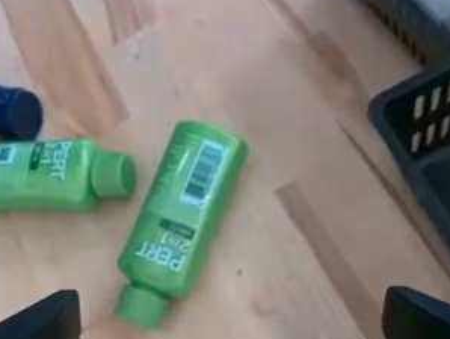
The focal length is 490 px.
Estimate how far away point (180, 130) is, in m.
0.234
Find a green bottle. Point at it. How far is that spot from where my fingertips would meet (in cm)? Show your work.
Where the fingertips would meet: pixel (244, 316), depth ≈ 10.9 cm
Green bottle: pixel (201, 167), depth ≈ 22.4 cm
Forward = object depth − fingertip depth = 22.4 − 10.9 = 11.5 cm
Right of the fingertips ≈ -0.8 cm
Down from the fingertips ≈ -4.8 cm
Distance = √(forward² + right² + down²) = √(11.5² + (-0.8)² + (-4.8)²) = 12.5 cm
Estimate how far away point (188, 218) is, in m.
0.220
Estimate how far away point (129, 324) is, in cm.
24.2
